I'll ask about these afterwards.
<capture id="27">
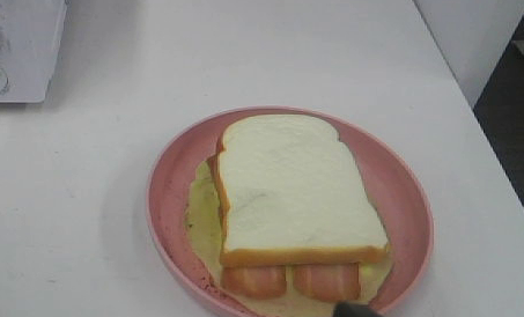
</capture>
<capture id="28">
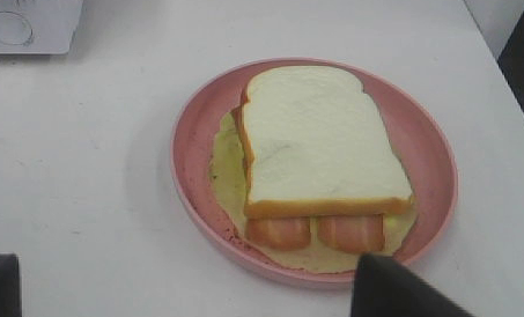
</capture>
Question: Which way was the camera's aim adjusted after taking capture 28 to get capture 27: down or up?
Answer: up

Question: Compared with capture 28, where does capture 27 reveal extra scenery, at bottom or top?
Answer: top

